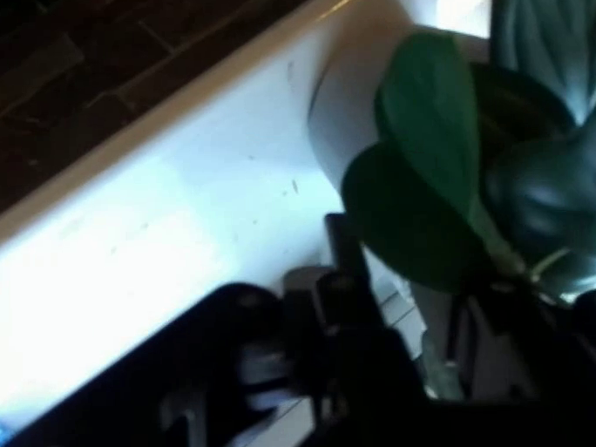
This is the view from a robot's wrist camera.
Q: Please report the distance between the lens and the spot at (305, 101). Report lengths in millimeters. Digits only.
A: 214
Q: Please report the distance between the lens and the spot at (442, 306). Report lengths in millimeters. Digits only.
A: 154
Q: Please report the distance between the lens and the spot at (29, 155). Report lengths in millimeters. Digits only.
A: 249
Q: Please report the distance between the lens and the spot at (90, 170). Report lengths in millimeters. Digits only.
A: 190
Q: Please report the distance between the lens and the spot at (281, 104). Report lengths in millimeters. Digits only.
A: 209
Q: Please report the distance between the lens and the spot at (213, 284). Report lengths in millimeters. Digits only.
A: 232
